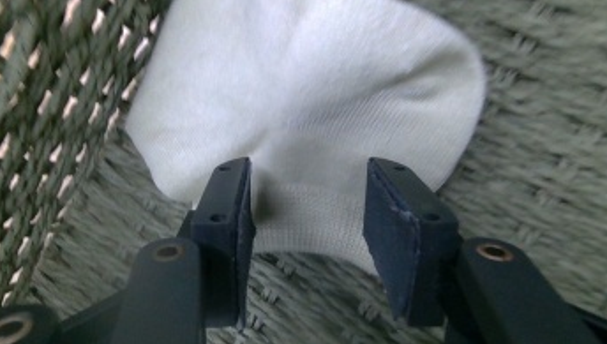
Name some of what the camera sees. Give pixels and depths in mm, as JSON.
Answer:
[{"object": "white sock", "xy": [300, 94], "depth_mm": 104}]

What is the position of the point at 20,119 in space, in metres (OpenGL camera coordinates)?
(-0.080, 0.015, -0.101)

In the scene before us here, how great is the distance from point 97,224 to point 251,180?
0.073 m

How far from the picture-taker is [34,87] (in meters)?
0.100

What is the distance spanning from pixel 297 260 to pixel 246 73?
60mm

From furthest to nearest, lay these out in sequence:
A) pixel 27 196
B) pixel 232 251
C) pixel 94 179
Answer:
pixel 94 179 → pixel 27 196 → pixel 232 251

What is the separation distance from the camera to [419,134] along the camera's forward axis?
0.101 metres

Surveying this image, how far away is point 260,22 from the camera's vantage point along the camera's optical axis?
102mm

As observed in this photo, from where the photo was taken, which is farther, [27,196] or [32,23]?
[27,196]

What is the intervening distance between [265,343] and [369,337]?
0.033 meters

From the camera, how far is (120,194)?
139 millimetres

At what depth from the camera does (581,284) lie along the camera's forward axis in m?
0.107

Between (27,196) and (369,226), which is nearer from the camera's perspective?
(369,226)

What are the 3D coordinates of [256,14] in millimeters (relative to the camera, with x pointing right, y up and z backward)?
(-13, 42, -102)

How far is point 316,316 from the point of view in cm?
12.1

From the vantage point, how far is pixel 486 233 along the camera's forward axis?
4.40 inches

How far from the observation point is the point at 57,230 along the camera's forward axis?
0.142m

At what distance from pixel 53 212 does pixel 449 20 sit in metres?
0.149
